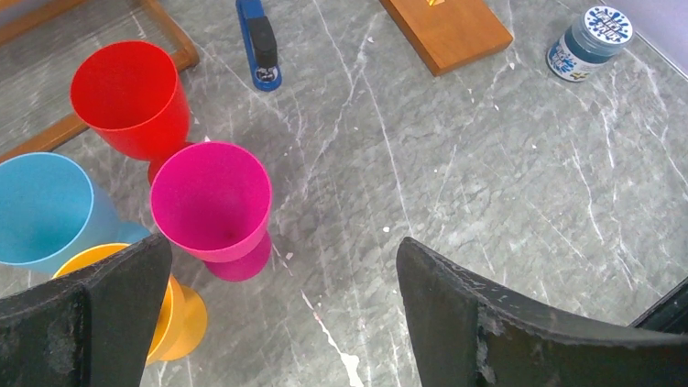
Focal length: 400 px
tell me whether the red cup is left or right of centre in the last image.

Left.

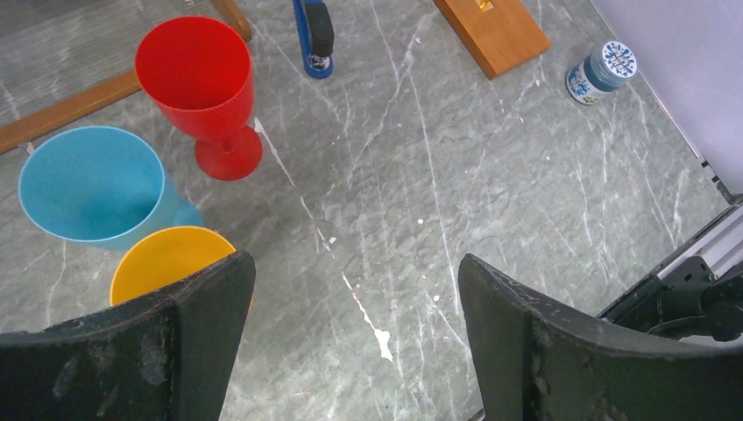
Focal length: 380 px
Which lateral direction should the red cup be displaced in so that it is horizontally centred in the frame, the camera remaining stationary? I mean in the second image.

Right.

